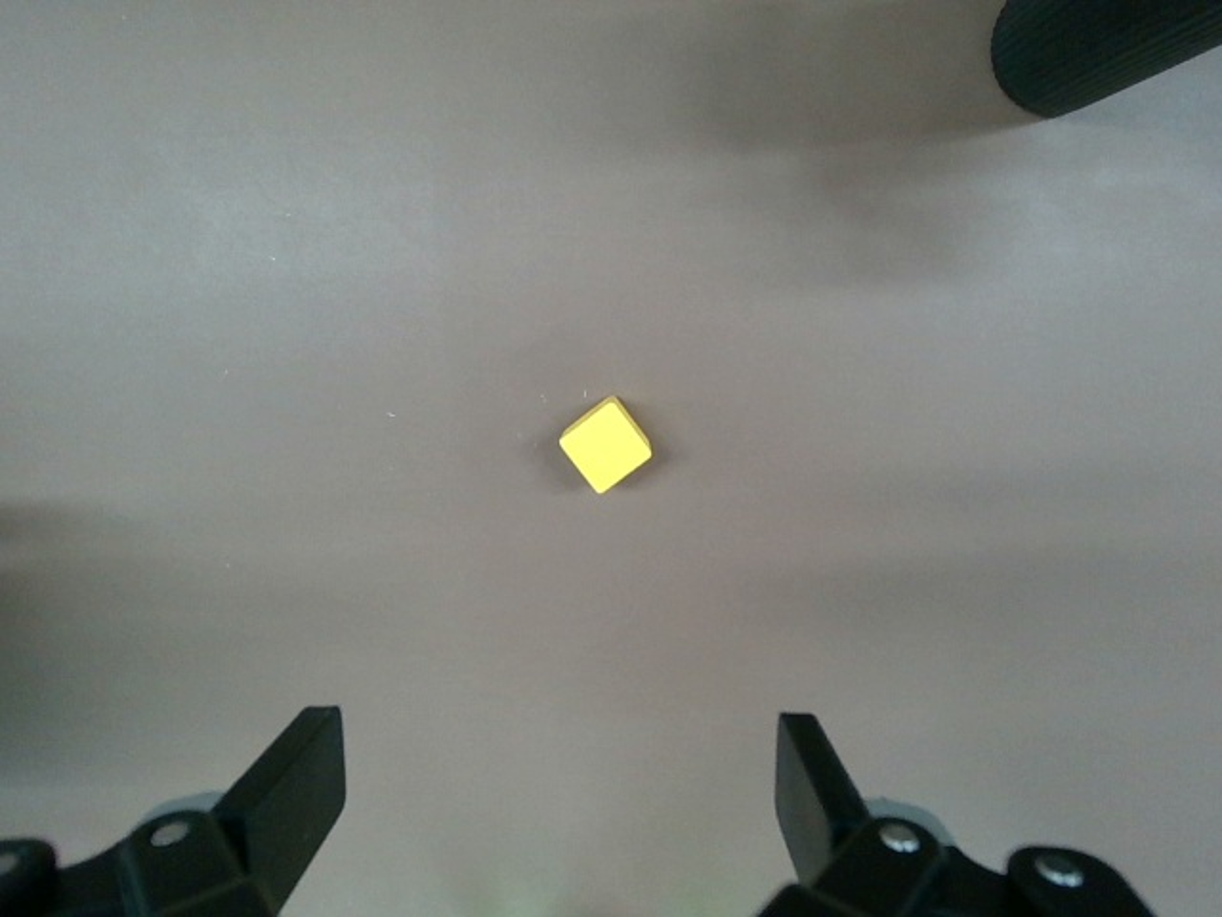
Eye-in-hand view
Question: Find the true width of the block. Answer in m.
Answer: 0.055 meters

